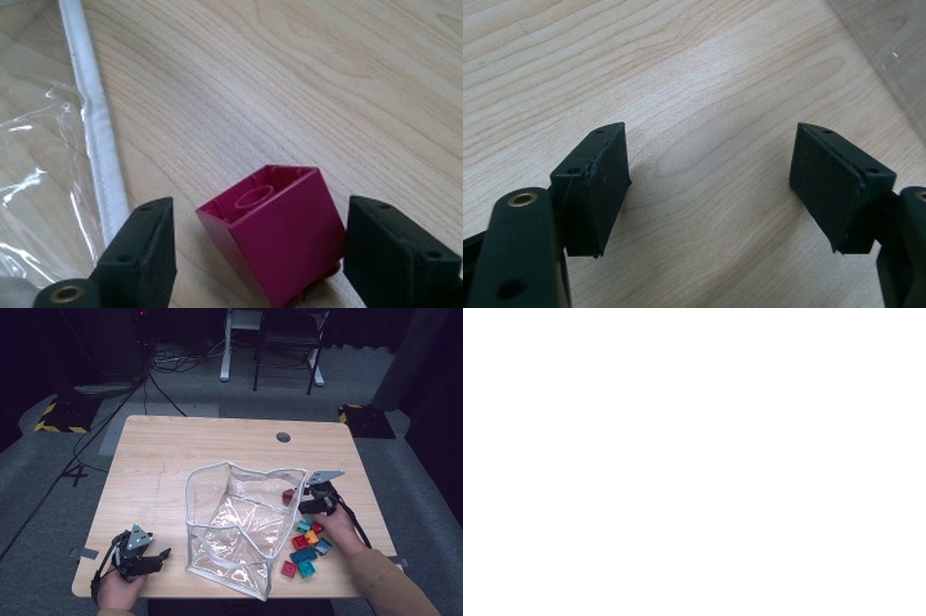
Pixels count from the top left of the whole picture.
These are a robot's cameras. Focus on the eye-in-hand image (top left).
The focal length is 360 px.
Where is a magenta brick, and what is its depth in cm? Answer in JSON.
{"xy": [277, 239], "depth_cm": 10.2}
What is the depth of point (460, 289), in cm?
6.6
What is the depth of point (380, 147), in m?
0.141
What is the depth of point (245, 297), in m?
0.115
